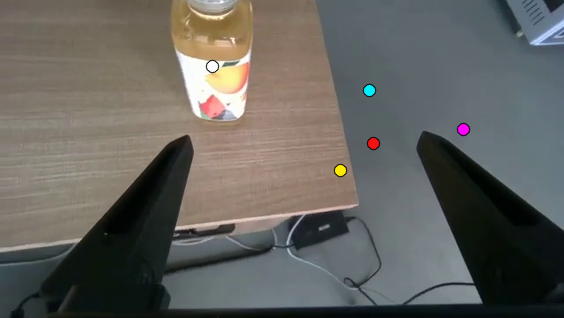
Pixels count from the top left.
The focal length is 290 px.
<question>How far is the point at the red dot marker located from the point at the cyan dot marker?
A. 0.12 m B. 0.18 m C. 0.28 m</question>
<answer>C</answer>
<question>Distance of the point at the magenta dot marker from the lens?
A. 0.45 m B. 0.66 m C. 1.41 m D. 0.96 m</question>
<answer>C</answer>
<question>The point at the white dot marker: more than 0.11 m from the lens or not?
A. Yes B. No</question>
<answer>A</answer>
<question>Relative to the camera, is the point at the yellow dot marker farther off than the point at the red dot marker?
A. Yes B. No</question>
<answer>B</answer>
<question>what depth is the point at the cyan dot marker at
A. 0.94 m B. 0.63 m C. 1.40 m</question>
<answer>C</answer>
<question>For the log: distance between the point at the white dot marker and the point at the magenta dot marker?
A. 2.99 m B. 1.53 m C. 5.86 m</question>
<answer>B</answer>
